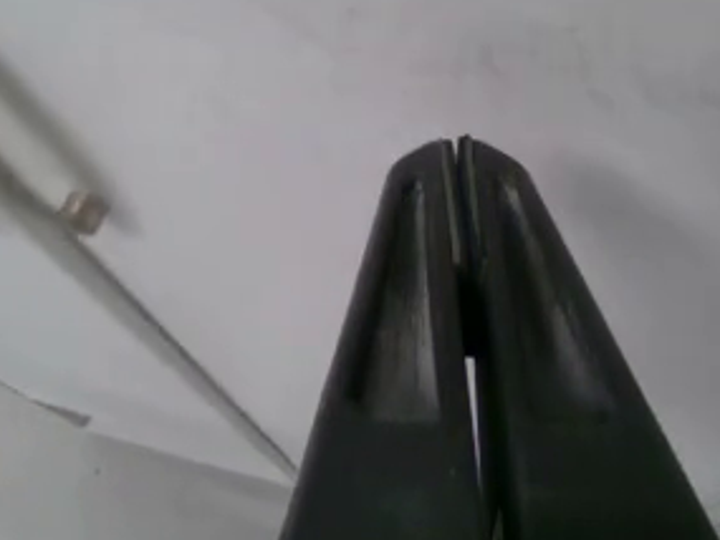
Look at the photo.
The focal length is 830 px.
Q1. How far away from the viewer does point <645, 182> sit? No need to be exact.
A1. 17 cm.

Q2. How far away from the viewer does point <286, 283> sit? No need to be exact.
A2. 29 cm.

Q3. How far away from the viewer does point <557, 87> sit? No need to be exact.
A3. 15 cm.

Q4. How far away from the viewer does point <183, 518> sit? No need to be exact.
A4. 95 cm.

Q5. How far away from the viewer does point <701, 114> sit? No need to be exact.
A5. 14 cm.

